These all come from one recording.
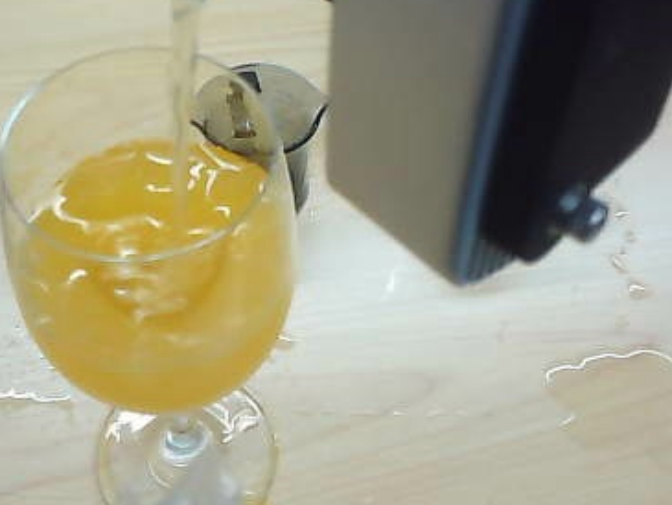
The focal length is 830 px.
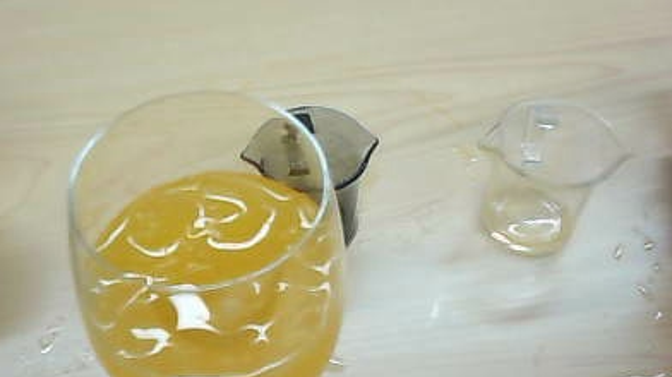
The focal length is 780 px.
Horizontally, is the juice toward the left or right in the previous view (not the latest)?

Left.

